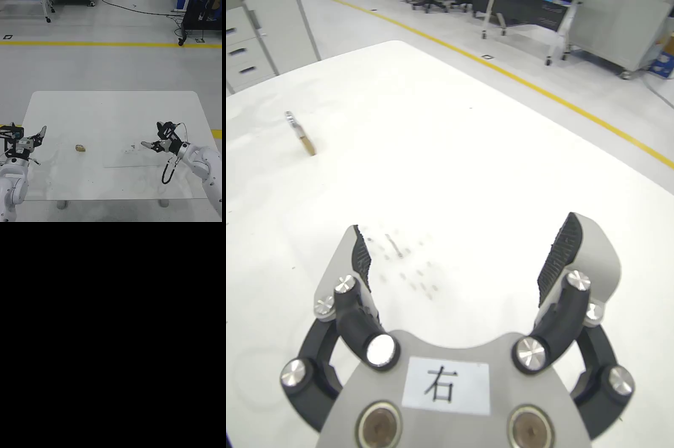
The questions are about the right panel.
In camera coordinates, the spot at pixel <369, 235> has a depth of 25 cm.
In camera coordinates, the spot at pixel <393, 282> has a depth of 22 cm.
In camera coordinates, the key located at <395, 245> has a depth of 24 cm.
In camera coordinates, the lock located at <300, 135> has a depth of 30 cm.
